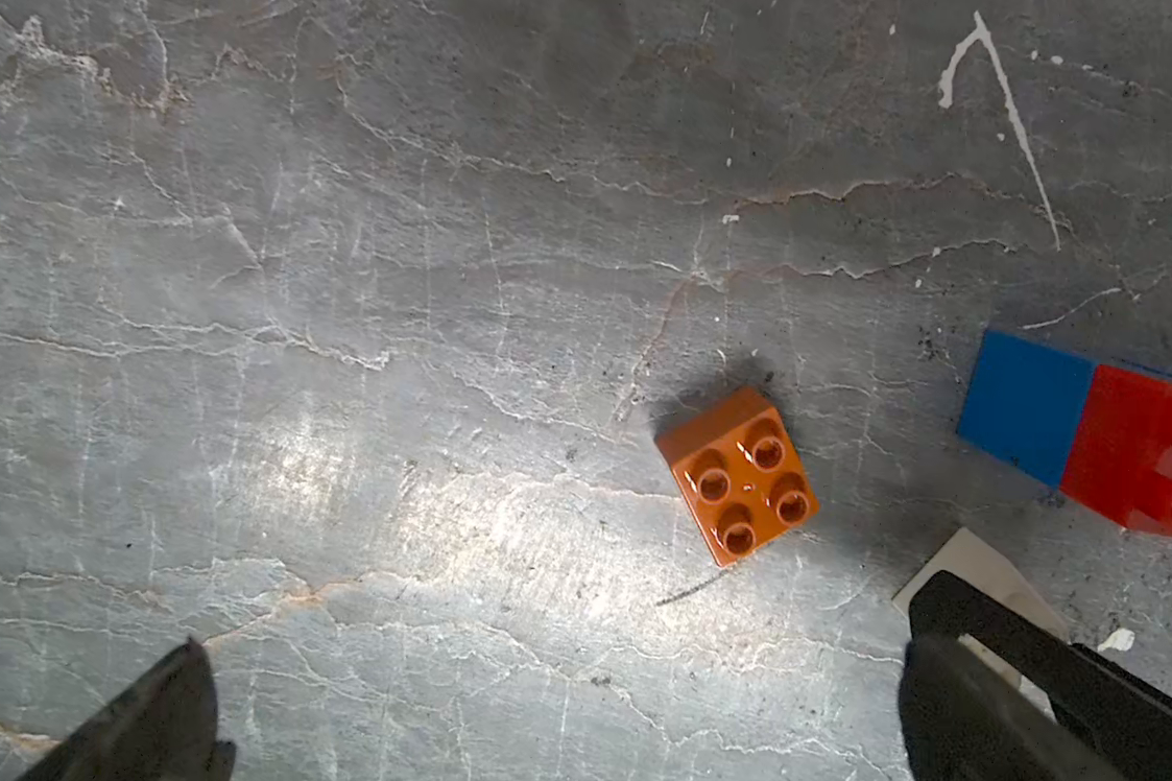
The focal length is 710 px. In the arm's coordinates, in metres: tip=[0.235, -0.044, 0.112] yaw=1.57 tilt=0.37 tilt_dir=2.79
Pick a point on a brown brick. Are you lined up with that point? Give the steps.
Brown brick: at (738, 474)
Spot straight below the gripper: (520, 447)
Gap right in the image ≈ 0.055 m
Gap up in the image ≈ -0.003 m
Image right, in the arm's axes = (cos(yaw), sin(yaw)) = (cos(1.57), sin(1.57)) = (0.001, 1.000)
Image up, in the arm's axes = (-sin(yaw), cos(yaw)) = (-1.000, 0.001)
Move = gap right · image right + gap up · image up = 0.055 · (0.001, 1.000) + (-0.003) · (-1.000, 0.001) = (0.003, 0.055) m
Target = tip + move = (0.235, -0.044) + (0.003, 0.055) = (0.238, 0.011) m
Length of the move = √(0.003² + 0.055²) = 0.055 m
Lined up (within 0.02 m)? 0.055 ≥ 0.02, so no
